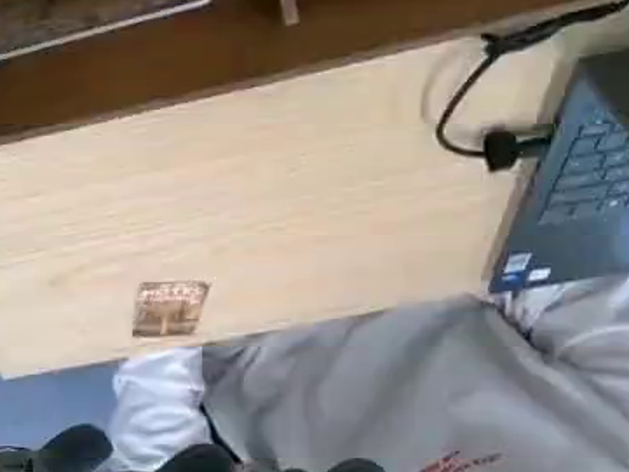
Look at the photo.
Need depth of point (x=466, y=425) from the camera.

72.2 cm.

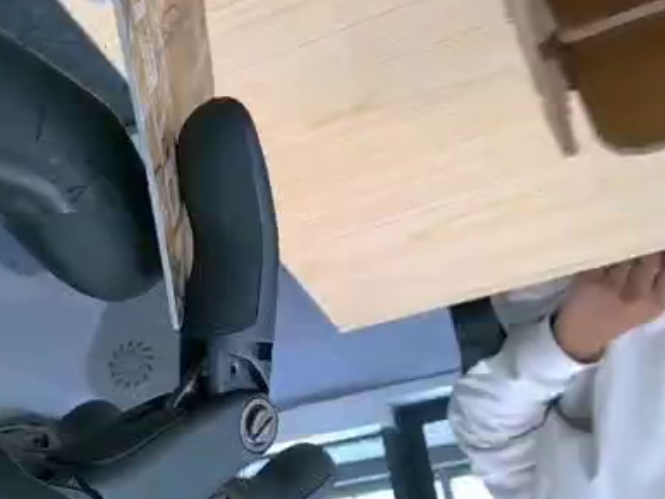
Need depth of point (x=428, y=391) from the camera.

333.5 cm.

